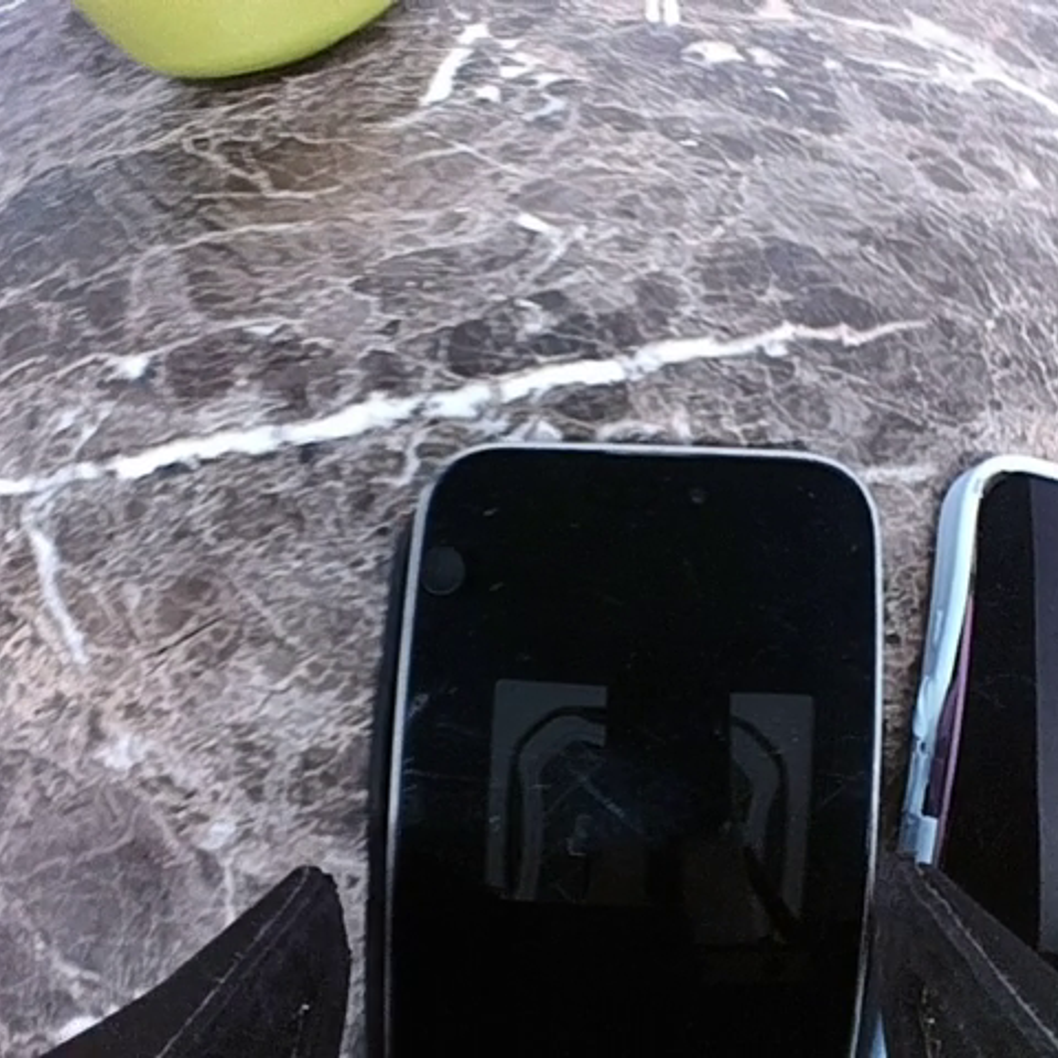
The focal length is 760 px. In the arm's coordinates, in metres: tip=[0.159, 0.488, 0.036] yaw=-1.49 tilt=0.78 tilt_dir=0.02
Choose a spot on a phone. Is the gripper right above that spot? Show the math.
Phone: pixel (631, 750)
Where the gripper would land: (610, 908)
Offset right in the picture ≈ 0.003 m
Offset up in the picture ≈ 0.024 m
Picture right, in the arm's axes = (cos(yaw), sin(yaw)) = (cos(-1.49), sin(-1.49)) = (0.081, -0.997)
Picture up, in the arm's axes = (-sin(yaw), cos(yaw)) = (0.997, 0.081)
Move = offset right × picture right + offset up × picture up = 0.003 × (0.081, -0.997) + 0.024 × (0.997, 0.081) = (0.024, -0.001) m
New position = tip + move = (0.159, 0.488) + (0.024, -0.001) = (0.183, 0.487) m
Length of the move = √(0.024² + (-0.001)²) = 0.024 m
Lined up (within 0.02 m)? 0.024 ≥ 0.02, so no
